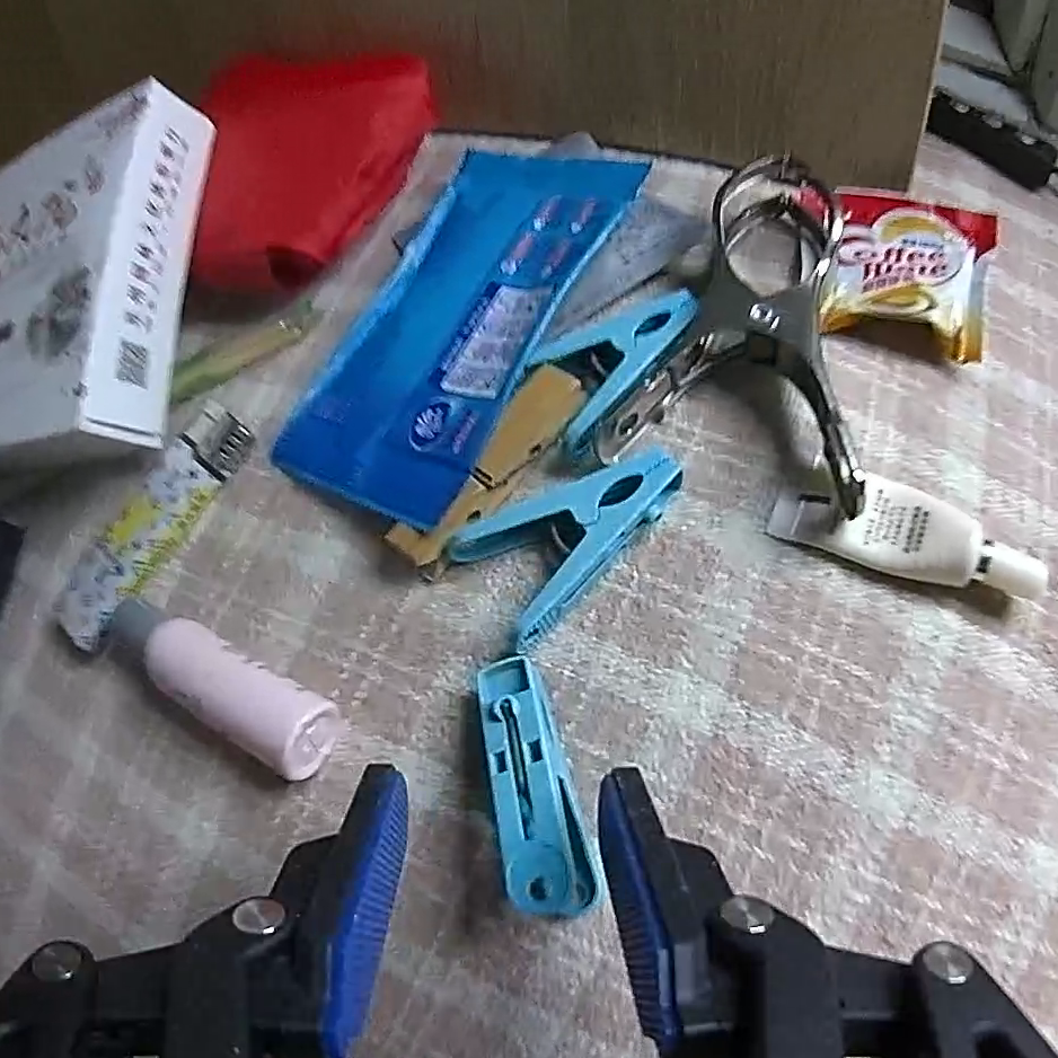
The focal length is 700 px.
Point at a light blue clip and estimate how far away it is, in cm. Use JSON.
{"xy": [534, 800], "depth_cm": 13.6}
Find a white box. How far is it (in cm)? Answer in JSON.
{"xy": [69, 280], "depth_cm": 16.0}
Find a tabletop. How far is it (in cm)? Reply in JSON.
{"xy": [893, 756], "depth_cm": 13.0}
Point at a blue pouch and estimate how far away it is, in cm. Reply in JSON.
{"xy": [464, 326], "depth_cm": 17.2}
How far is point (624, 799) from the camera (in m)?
0.105
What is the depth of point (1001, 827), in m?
0.119
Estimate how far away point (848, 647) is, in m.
0.138
